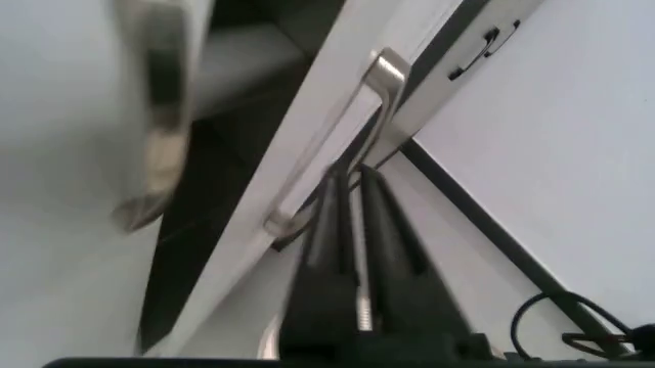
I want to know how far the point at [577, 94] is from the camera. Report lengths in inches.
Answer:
Roughly 35.3 in.
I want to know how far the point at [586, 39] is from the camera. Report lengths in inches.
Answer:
Roughly 32.9 in.
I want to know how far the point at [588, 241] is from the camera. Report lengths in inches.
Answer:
Roughly 40.8 in.
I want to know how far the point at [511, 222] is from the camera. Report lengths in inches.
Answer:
Roughly 45.9 in.
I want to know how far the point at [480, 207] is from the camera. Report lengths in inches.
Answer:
Roughly 47.1 in.
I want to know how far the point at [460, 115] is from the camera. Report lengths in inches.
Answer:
Roughly 43.2 in.
